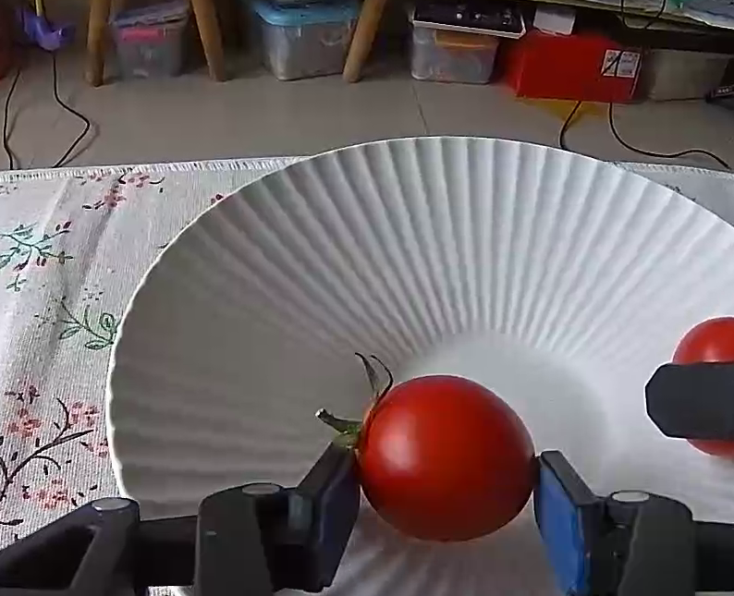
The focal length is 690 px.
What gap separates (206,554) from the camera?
0.085 meters

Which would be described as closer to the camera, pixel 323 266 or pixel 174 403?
pixel 174 403

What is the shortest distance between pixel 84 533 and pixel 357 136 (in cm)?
93.2

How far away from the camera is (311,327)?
20.5cm

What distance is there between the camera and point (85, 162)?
2.936ft

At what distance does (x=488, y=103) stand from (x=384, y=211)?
92.2cm

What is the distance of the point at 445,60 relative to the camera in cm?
110.1

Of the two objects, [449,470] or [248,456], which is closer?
[449,470]

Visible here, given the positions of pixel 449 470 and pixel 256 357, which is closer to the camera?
pixel 449 470

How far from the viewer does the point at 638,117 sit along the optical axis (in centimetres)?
110.5

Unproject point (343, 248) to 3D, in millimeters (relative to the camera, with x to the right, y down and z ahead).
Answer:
(-8, -16, 224)

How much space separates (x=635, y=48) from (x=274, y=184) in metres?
1.052

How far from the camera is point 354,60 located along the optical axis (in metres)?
1.086

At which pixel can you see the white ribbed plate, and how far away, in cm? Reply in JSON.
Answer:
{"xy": [244, 263], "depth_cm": 20.6}

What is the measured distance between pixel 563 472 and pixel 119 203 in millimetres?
222

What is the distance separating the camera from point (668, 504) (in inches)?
3.68

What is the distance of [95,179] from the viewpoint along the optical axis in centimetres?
28.6

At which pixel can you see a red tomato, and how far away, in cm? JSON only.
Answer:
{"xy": [446, 459], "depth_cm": 13.0}

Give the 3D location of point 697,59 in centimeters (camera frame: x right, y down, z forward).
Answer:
(59.6, -44.4, 110.7)
